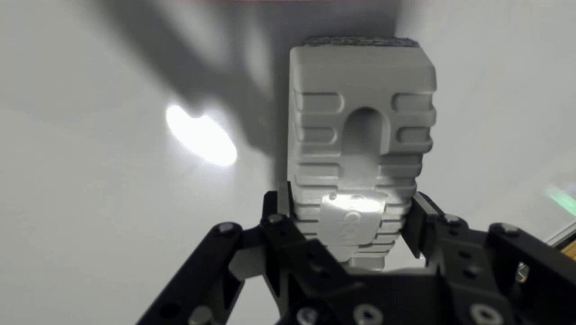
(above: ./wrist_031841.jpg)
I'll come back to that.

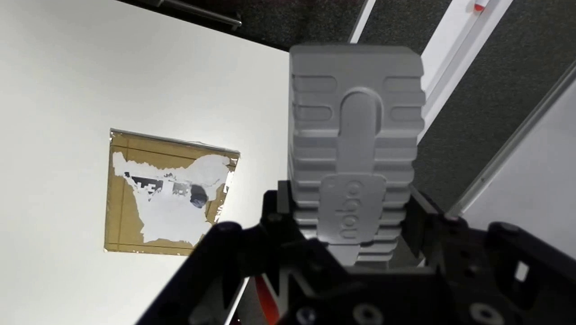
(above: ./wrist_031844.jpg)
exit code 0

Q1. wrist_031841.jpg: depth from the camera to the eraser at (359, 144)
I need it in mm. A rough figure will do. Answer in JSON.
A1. {"result_mm": 136}

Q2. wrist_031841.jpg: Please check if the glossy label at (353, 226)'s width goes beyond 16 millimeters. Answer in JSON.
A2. {"result": true}

